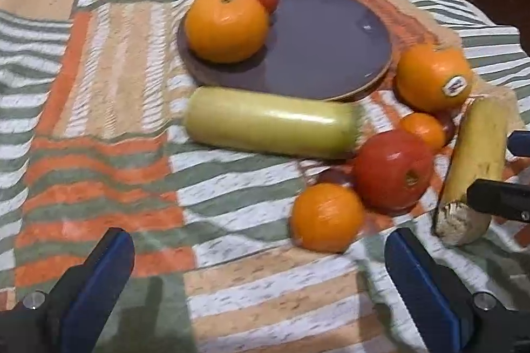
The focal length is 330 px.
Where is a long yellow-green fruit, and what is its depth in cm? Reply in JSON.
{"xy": [270, 129], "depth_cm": 19.9}
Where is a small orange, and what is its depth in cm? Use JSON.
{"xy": [328, 217], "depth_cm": 15.1}
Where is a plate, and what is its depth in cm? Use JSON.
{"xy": [324, 50], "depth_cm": 28.7}
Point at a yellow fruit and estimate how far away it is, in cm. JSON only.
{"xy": [475, 164], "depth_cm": 16.9}
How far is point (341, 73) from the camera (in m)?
0.26
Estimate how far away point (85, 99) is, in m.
0.24
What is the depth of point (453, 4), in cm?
38.2
